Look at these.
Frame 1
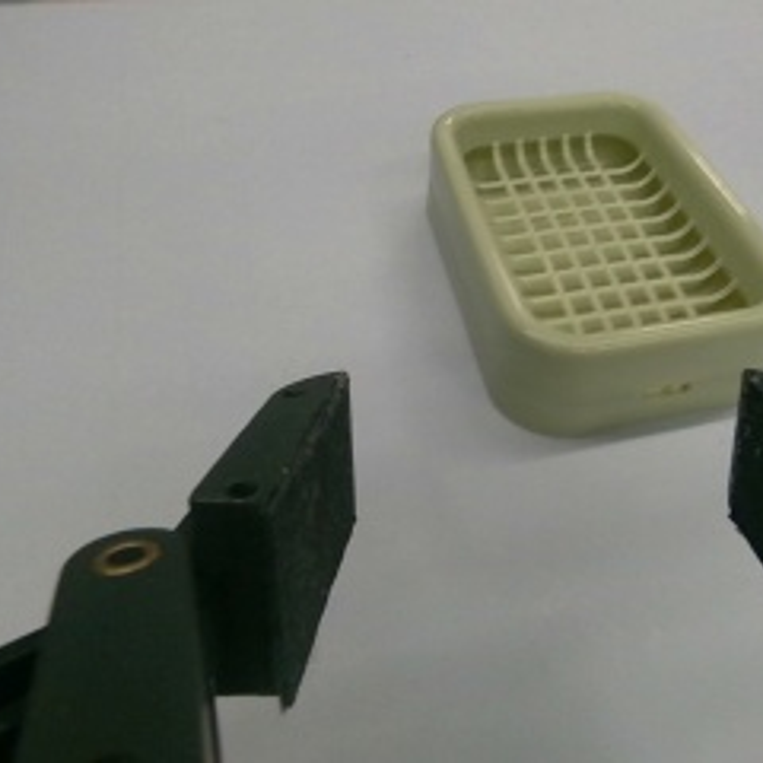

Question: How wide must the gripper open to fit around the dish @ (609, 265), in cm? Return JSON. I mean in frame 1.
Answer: {"answer_cm": 9.1}

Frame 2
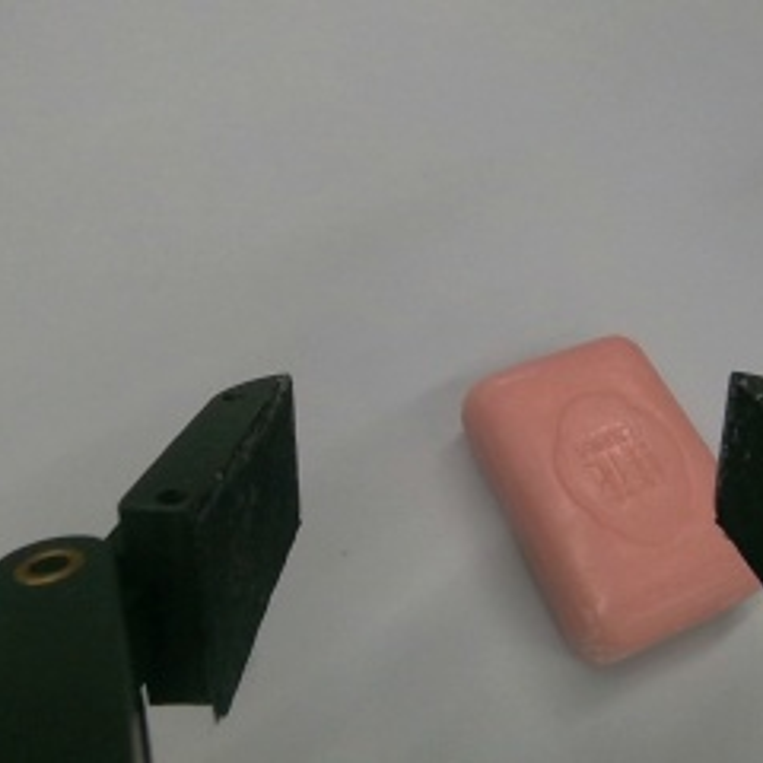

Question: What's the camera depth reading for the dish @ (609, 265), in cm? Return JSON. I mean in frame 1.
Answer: {"answer_cm": 21.5}

